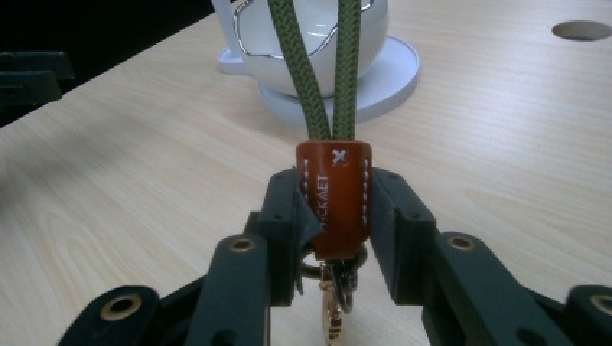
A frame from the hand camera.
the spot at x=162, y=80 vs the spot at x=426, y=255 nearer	the spot at x=426, y=255
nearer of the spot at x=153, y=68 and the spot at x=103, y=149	the spot at x=103, y=149
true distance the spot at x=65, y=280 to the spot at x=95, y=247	2.8 centimetres
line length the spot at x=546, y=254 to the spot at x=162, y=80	44.4 centimetres
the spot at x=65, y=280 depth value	22.3 centimetres
